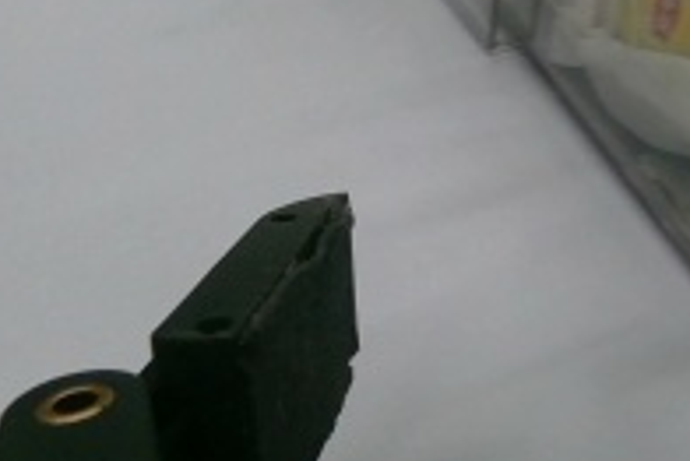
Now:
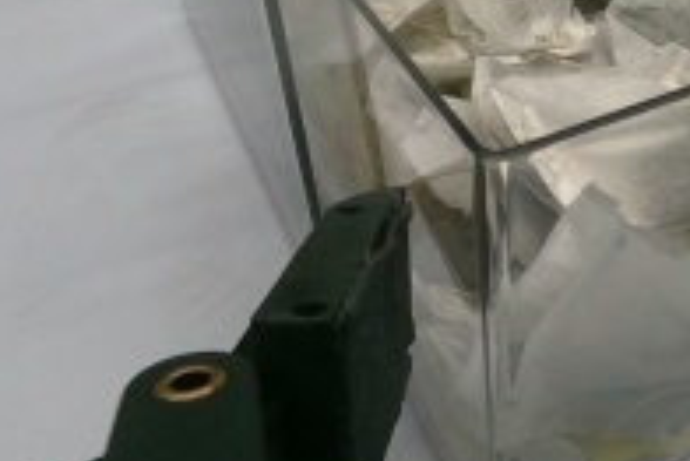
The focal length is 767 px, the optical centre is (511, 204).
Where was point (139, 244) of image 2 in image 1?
out of view
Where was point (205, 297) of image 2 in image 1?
[364, 11]
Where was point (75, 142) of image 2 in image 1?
out of view
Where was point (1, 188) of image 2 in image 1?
out of view
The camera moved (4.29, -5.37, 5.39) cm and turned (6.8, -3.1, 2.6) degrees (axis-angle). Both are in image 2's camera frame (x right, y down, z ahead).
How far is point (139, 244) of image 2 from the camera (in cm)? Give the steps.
Match in image 1: out of view, so can't triangulate
Estimated depth ≈ 20.9 cm
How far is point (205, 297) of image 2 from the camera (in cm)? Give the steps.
Match in image 1: (364, 11)
Lens distortion: small
Without the rotation = (364, 11) rotated by (-6.8, 3.1, -2.6) degrees = (403, 112)
Parallax in x = 403 - 205 = 198 px
Pixels from centre = 403 - 511 = -108 px
Depth = (focal length × move right - pixels from centre × move ahead) / parallax = (767 × 4.29 - (-108) × 5.39) / 198 = (3290.43 - (-582.12)) / 198 = 3872.55 / 198 = 19.6 cm
